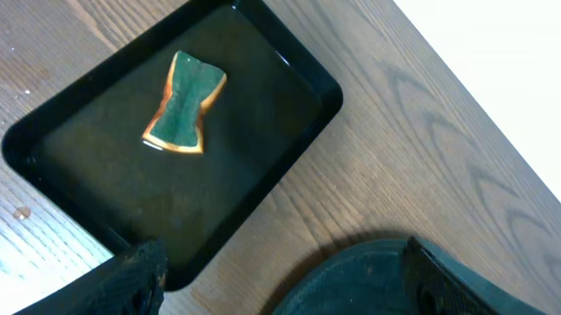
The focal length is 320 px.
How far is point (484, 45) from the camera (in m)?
0.424
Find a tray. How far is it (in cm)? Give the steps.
Position in the image: (140, 193)
Opposite edges: (82, 225), (270, 11)
Span in the image = sqrt((270 - 82)**2 + (225 - 11)**2) = 285 px
Real span ~ 27.5 cm
Distance = focal length * real span / span in the image = 320 * 27.5 / 285 = 30.9 cm
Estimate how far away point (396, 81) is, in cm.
43.9
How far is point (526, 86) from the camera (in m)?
0.425
